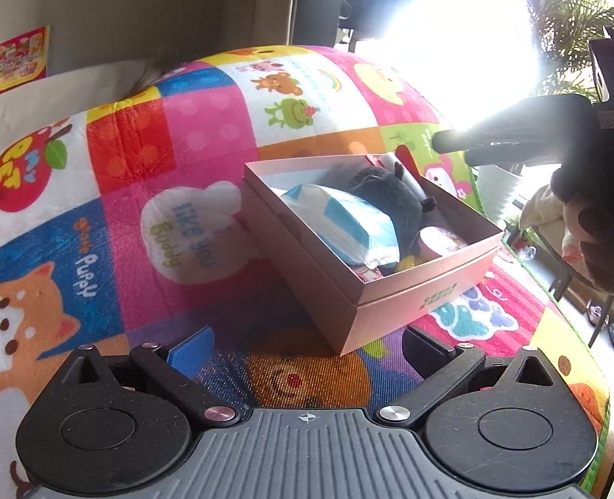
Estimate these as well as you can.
Between the surface at column 451, row 417 and the cartoon play mat at column 119, row 172, the one that lies farther from the camera is the cartoon play mat at column 119, row 172.
The distance between the camera and the round pink tin at column 437, row 241 comes out to 0.25 metres.
When the surface at column 520, row 366 and the dark plush toy at column 389, row 196 are compared by camera distance, the farther is the dark plush toy at column 389, row 196.
From where the picture was taken, the pink cardboard box at column 389, row 307 is about 0.19 metres away.
The actual distance between the blue-and-white soft pack at column 346, row 223 and the dark plush toy at column 389, row 196 is close to 0.08 metres.
The blue-and-white soft pack at column 346, row 223 has a depth from the camera of 0.22 metres.
The estimated depth of the surface at column 254, row 270 from the camera is 0.26 metres.
